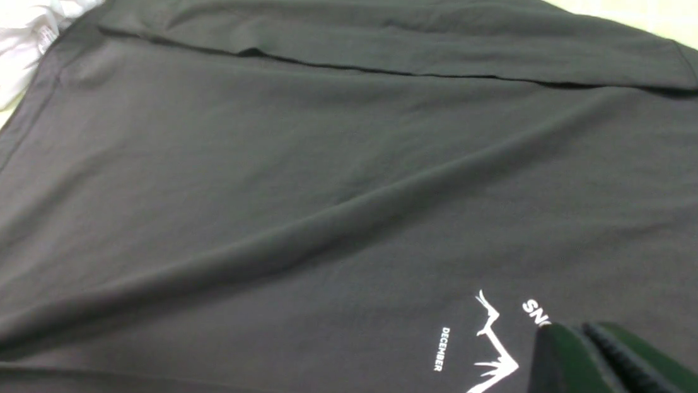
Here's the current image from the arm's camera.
**How much distance lies between pixel x=43, y=133 and pixel x=33, y=111, point to point in cm?**
3.2cm

**What's the z-distance of pixel x=43, y=133 from the camera in cm?**
48.0cm

**Find out if pixel x=183, y=375 is farther than 50cm from the camera
True or false?**
False

**distance camera pixel x=33, y=111
I need it in cm.**
49.9cm

**What's the depth to pixel x=606, y=303 in cm?**
33.6cm

**From where the camera stands, is pixel x=377, y=16 or pixel x=278, y=143 closer?**
Pixel x=278, y=143

**So how far away from us is pixel x=95, y=277 in this picture in cm?**
38.8cm

